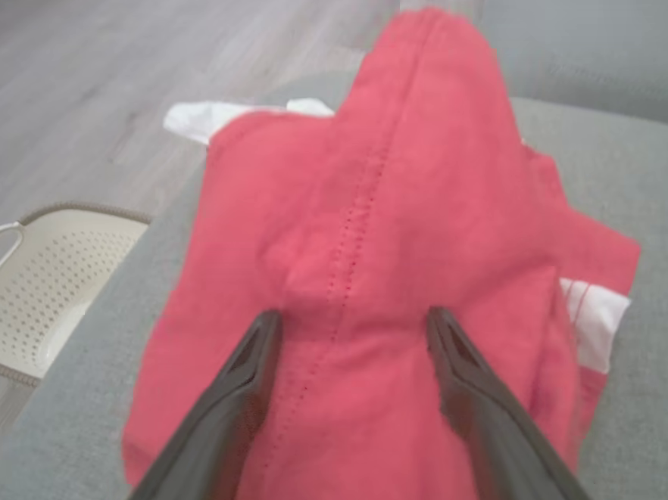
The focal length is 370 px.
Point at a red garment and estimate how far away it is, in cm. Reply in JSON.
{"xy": [383, 212], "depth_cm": 10.5}
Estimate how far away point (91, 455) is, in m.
0.152
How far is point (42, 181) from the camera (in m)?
0.740
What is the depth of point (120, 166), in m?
0.768
